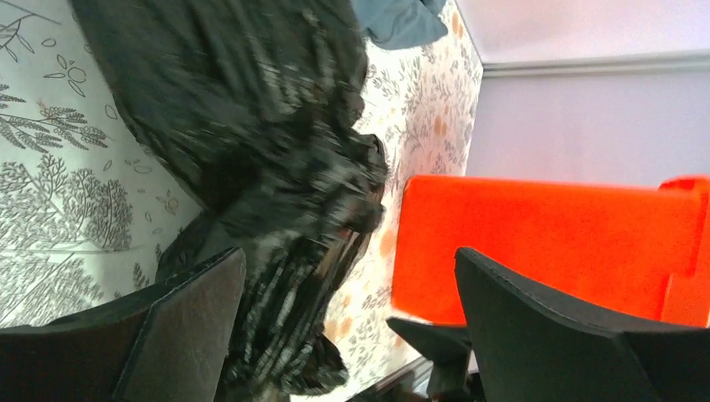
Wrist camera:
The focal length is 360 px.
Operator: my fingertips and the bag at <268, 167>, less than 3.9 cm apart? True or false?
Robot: false
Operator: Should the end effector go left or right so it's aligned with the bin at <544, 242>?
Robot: To bring the tool in line with the bin at <544, 242>, nudge it right.
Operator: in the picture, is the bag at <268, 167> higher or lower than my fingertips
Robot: In the picture, the bag at <268, 167> appears higher than the fingertips.
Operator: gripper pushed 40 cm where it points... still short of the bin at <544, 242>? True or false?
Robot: false
